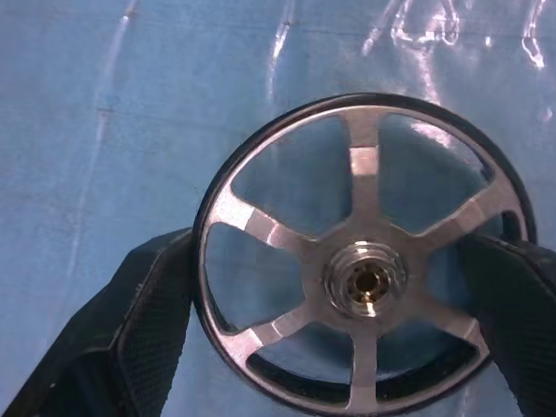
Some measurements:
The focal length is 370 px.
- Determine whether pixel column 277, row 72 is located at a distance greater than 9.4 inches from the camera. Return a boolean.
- false
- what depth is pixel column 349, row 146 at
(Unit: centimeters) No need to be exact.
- Its depth is about 9 centimeters.
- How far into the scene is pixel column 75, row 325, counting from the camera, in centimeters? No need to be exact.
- It's roughly 6 centimeters from the lens.
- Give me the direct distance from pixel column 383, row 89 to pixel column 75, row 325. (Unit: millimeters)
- Close to 101 millimeters.
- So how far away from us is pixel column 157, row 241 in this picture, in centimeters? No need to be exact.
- That's 9 centimeters.
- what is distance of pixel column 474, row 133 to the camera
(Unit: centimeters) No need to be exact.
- Roughly 8 centimeters from the viewpoint.
